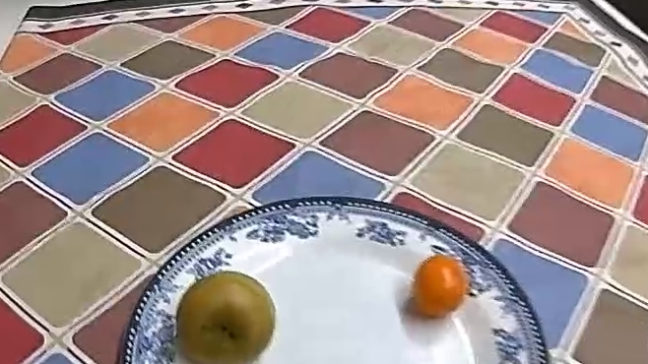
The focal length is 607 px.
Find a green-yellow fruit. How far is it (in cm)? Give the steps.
Location: (225, 319)
Edges: (175, 321), (276, 321)
Size in the image = 276 − 175 = 101 px
True size ≈ 4.8 cm
Depth = focal length × true size ÷ size in the image = 607 × 4.8 ÷ 101 = 28.8 cm
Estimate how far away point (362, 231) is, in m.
0.367
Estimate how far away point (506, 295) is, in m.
0.325
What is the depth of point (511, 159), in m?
0.441
